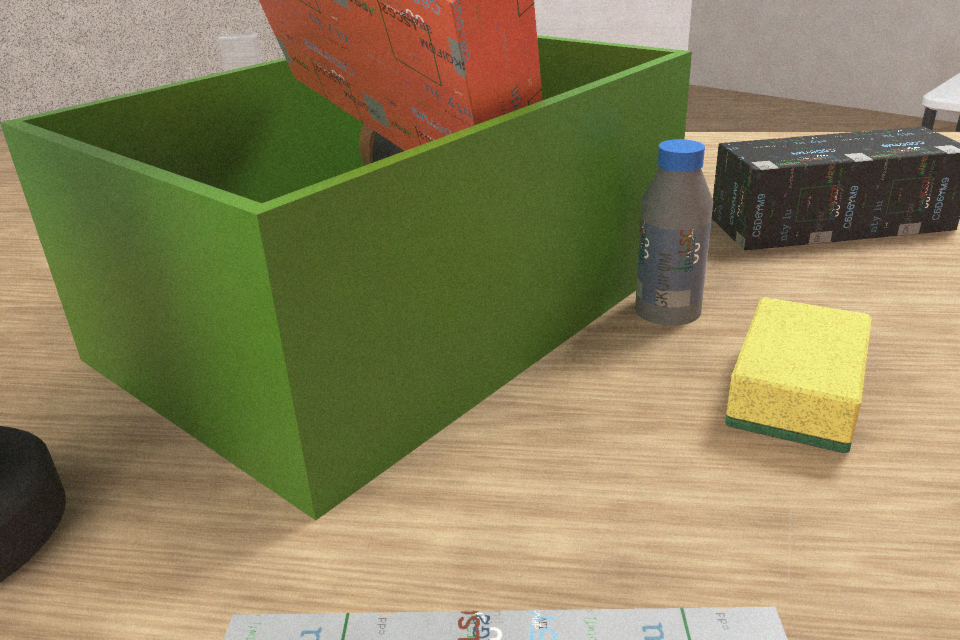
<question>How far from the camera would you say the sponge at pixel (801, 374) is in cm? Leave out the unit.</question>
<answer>44.7</answer>
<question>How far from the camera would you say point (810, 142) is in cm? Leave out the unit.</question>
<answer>69.3</answer>
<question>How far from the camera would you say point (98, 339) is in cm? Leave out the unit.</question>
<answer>52.1</answer>
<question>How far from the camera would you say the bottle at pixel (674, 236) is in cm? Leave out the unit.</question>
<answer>53.7</answer>
